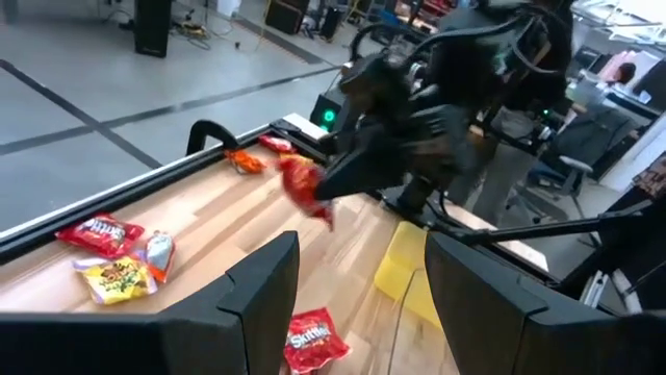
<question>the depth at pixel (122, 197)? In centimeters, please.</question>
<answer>48.5 cm</answer>
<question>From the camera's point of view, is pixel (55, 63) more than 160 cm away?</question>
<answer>yes</answer>
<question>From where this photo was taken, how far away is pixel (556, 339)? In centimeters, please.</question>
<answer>5.3 cm</answer>
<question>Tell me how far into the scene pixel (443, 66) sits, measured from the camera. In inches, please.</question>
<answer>12.4 in</answer>
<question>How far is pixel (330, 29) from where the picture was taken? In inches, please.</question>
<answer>216.9 in</answer>
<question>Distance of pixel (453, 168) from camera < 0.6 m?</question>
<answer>yes</answer>
